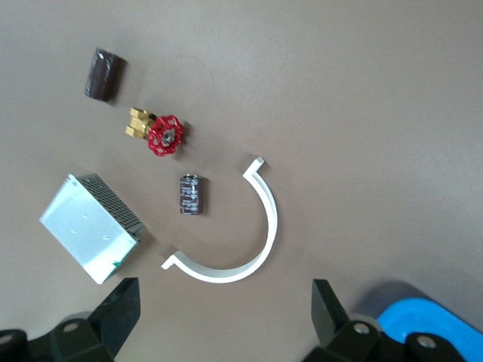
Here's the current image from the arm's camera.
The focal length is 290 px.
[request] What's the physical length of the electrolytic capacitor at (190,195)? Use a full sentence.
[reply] The maximum extent of the electrolytic capacitor at (190,195) is roughly 1.9 inches.
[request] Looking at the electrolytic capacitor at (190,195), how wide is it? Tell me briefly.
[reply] The electrolytic capacitor at (190,195) has a width of 1.1 inches.
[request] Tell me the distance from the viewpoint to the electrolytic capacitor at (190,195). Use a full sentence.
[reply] In this image, the depth of the electrolytic capacitor at (190,195) is roughly 14.4 inches.
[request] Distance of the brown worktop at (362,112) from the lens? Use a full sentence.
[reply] The photo places the brown worktop at (362,112) at a depth of 12.6 inches.
